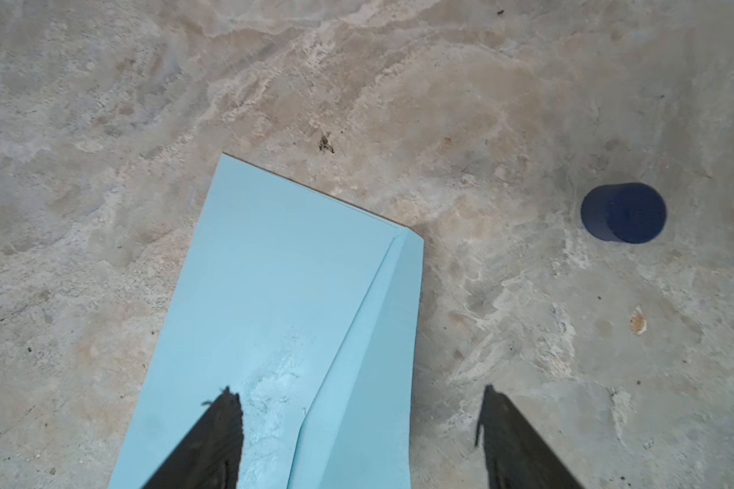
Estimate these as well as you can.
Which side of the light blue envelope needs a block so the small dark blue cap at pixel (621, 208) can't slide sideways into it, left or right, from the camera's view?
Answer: right
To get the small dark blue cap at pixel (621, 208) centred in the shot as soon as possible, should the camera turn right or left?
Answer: right
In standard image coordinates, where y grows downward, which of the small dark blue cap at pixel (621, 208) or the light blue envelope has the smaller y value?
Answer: the small dark blue cap
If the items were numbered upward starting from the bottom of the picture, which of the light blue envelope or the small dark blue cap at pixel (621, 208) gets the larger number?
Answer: the small dark blue cap
